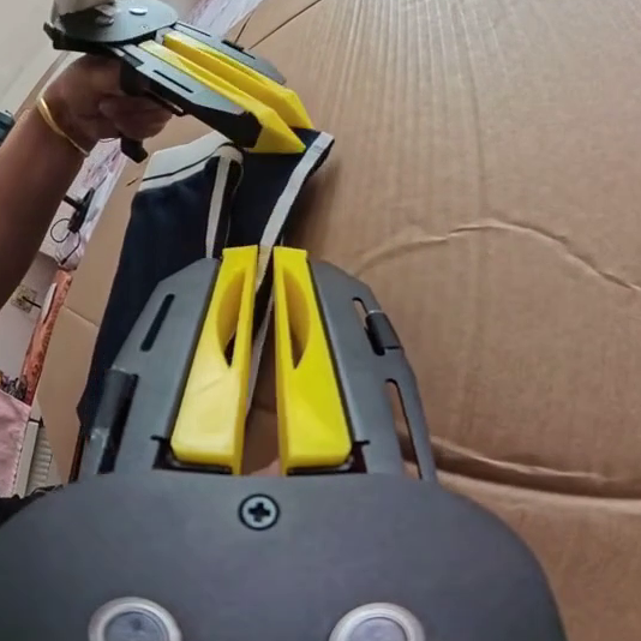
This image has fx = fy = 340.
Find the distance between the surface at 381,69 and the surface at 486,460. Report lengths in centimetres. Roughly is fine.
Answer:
Estimated: 35 centimetres.
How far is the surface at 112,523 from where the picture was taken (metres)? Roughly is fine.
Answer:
Estimated at 0.04 metres.
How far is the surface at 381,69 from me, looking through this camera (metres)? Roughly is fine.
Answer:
Depth: 0.28 metres.
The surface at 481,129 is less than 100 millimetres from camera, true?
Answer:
No
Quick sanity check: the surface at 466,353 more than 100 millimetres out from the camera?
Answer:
Yes
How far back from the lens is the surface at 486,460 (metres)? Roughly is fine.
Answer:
Roughly 0.16 metres from the viewpoint.
